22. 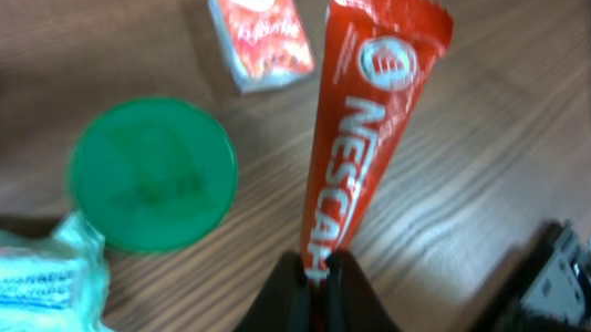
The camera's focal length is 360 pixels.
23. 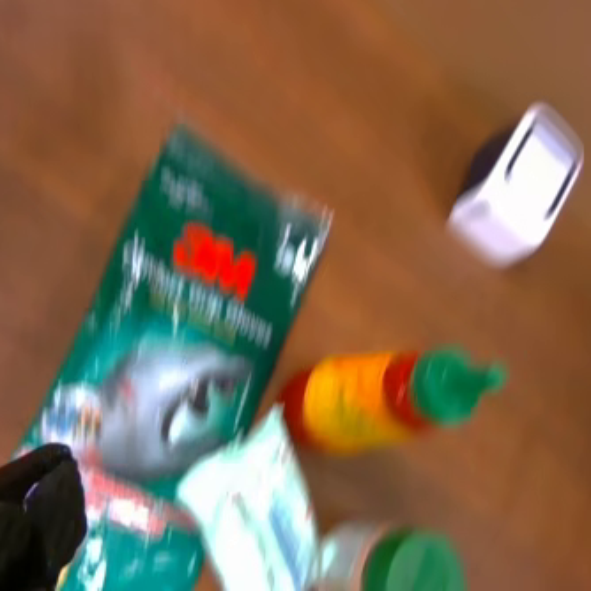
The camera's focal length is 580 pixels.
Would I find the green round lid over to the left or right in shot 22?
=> left
